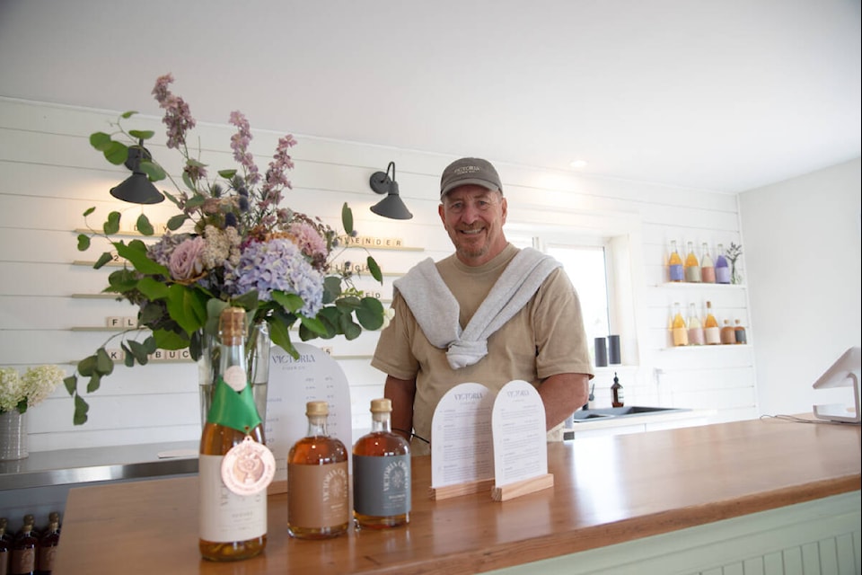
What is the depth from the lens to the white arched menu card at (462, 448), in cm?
102.2
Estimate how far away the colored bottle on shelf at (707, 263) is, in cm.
477.9
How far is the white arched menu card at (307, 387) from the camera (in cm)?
104.7
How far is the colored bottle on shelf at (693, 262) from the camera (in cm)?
466.8
